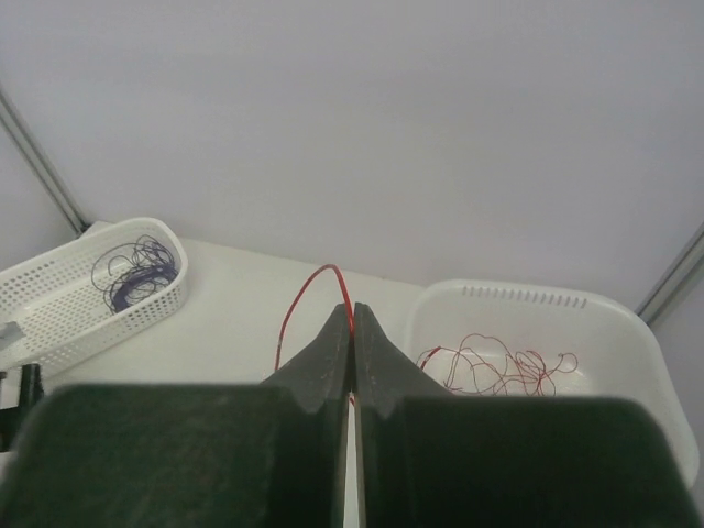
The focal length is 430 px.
Operator: What's the distance from my viewpoint to the spot at pixel 663,396? Give it in mm. Digits only.
Robot: 548
Operator: What's the distance from my viewpoint to the spot at pixel 183,218? Give it in mm. Digits only.
Robot: 912
Operator: What's the distance from my viewpoint to the spot at pixel 1,210? Give it in mm. Digits only.
Robot: 851
Operator: What's the distance from my viewpoint to the spot at pixel 146,273? Give it in mm. Digits only.
Robot: 870
Operator: What's the distance from my viewpoint to the spot at pixel 4,312? Give it in mm. Digits only.
Robot: 784
Operator: What's the distance from my viewpoint to the spot at pixel 348,227? Give it in mm. Digits only.
Robot: 796
